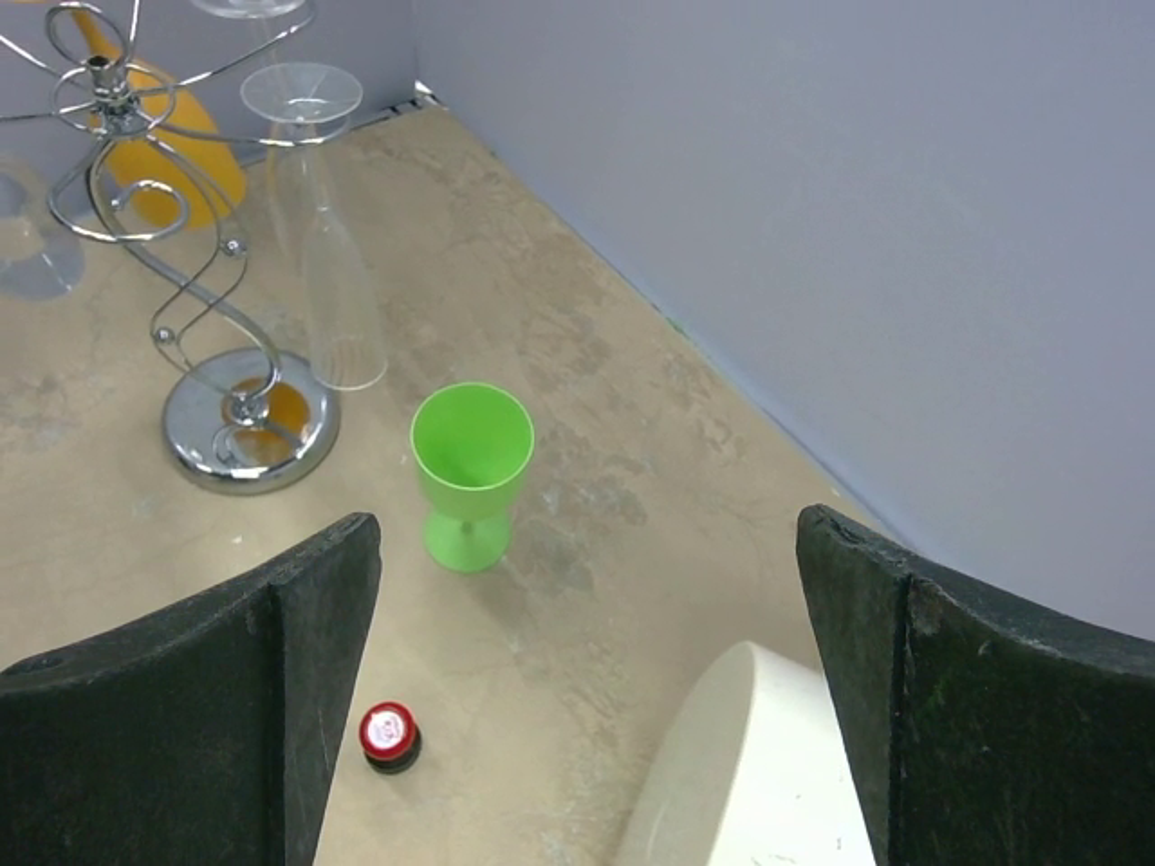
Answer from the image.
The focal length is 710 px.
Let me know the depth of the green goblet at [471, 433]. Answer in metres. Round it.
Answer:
Somewhere near 0.53 m.
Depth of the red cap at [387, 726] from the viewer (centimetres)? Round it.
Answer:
46 cm from the camera.
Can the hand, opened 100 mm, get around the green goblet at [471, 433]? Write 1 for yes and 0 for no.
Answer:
1
